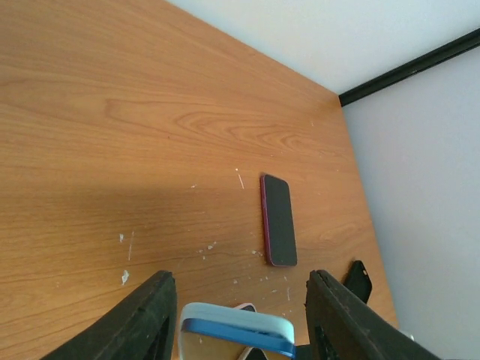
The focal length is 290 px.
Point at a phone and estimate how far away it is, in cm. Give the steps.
Location: (280, 247)
Endpoints: (272, 176), (282, 265)
Size in the image = √((282 - 272)² + (265 - 176)²) = 90 px
Actual size ≈ 14.5 cm
Distance = focal length × actual size / size in the image = 290 × 14.5 / 90 = 46.7 cm
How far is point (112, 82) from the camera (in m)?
0.332
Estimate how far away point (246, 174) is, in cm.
45.9
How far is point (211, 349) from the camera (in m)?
0.185
